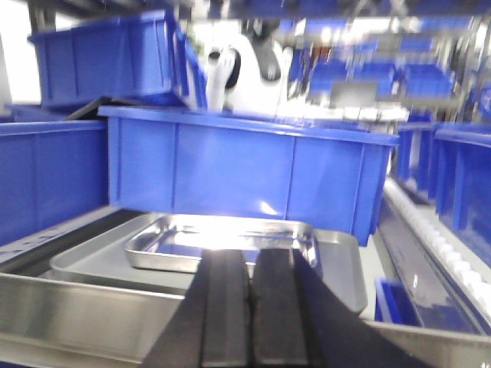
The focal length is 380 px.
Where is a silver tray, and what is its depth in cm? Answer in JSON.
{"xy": [171, 244], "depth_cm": 53.2}
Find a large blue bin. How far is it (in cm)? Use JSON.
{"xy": [178, 162], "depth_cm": 60.7}
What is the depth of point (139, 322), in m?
0.32
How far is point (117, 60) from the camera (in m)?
0.84
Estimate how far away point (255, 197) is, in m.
0.60
